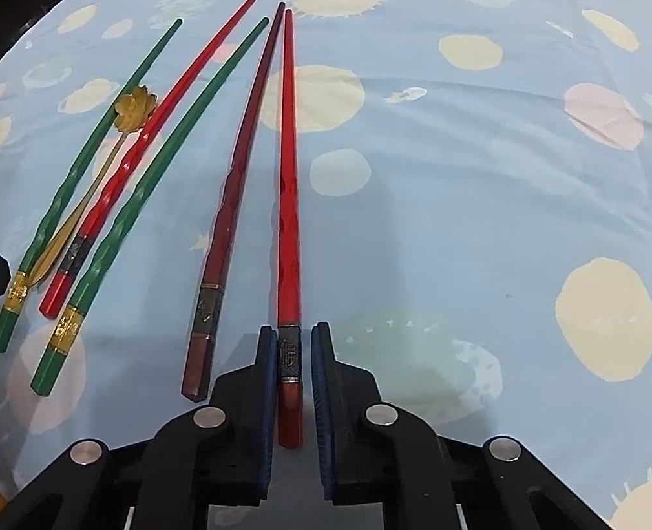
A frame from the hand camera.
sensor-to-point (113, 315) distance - 5 inches
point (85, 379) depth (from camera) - 5 inches
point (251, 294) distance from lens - 5 inches
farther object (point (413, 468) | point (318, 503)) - Point (318, 503)
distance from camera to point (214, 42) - 8 inches
